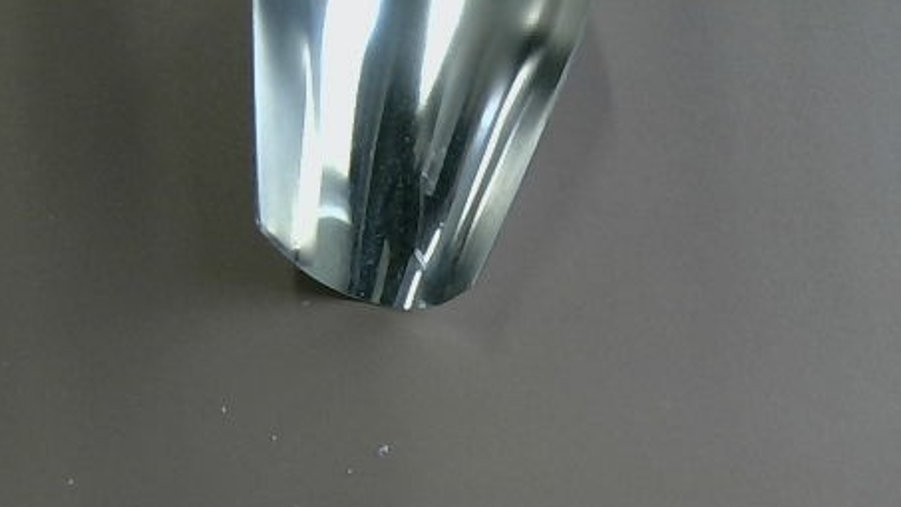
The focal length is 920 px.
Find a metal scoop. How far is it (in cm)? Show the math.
Pixel: (416, 36)
Opposite edges: (257, 113), (547, 113)
Span in the image = 547 - 257 = 290 px
Physical span ~ 8.5 cm
Depth = focal length * physical span / span in the image = 920 * 8.5 / 290 = 27.0 cm
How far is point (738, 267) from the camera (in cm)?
29.7
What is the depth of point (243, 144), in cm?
29.7
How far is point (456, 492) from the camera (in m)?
0.296
